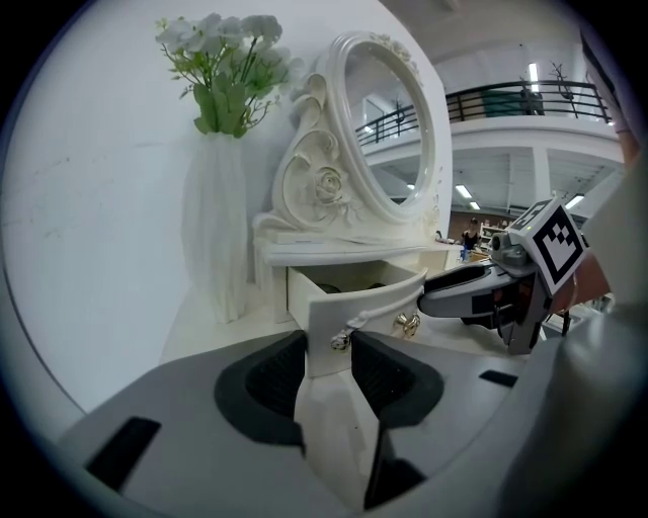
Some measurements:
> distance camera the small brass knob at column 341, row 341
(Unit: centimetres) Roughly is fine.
10 centimetres
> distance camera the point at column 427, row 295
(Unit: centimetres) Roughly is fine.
14 centimetres
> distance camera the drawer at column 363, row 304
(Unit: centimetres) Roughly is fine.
10 centimetres
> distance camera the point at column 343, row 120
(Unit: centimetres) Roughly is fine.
23 centimetres
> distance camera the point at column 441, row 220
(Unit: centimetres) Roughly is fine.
68 centimetres
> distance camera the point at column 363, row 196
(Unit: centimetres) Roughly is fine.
32 centimetres
